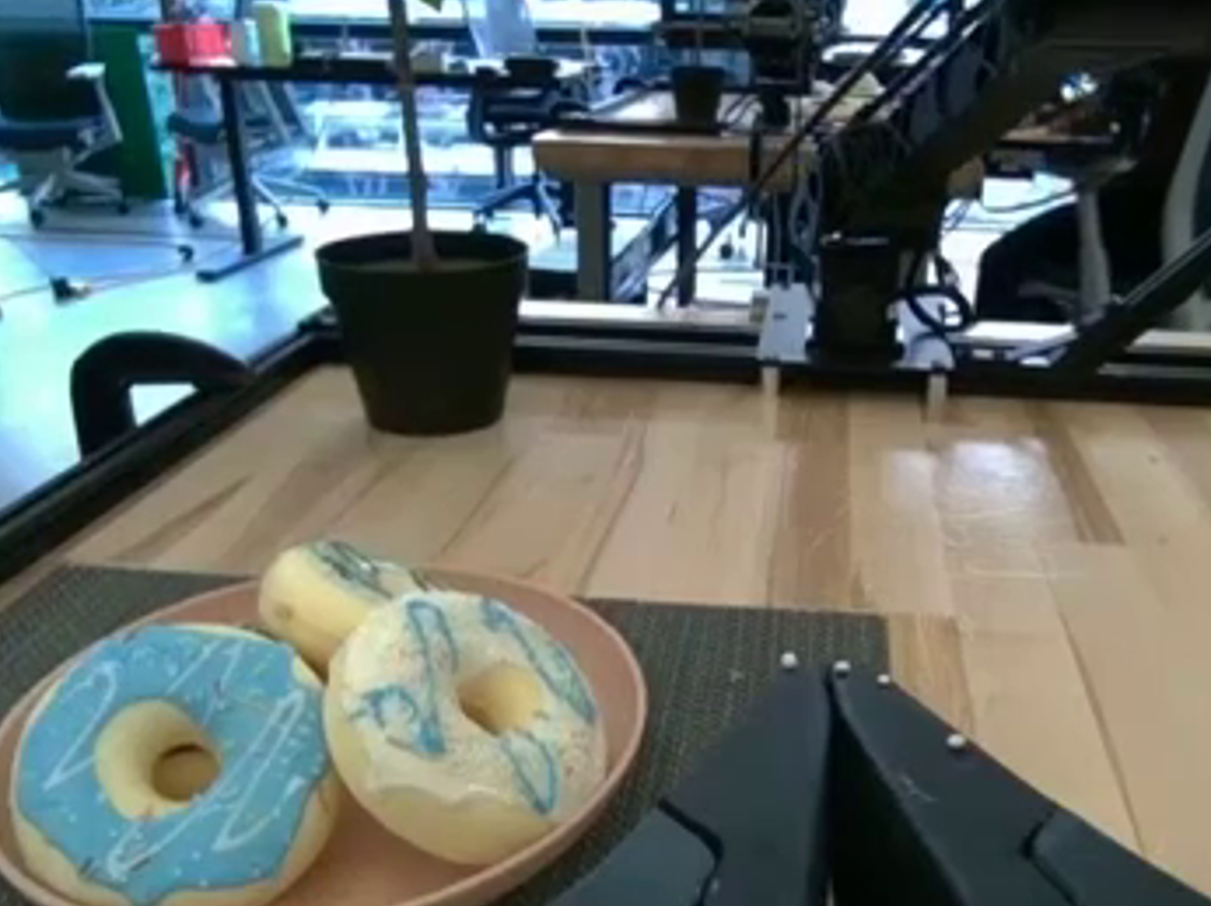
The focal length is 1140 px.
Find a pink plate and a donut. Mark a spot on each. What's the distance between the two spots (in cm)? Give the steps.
Pink plate: pixel (376, 883), depth ~ 31.1 cm
Donut: pixel (173, 771), depth ~ 30.1 cm
Gap in the image plane ~ 6.1 cm
Depth gap = 31.1 - 30.1 = 1.0 cm
Straight-line distance = sqrt(gap in the image plane**2 + depth gap**2) = sqrt(6.1**2 + 1.0**2) = 6.2 cm
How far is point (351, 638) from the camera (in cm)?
31.1
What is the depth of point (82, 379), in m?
0.66
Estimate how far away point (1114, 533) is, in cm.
54.6
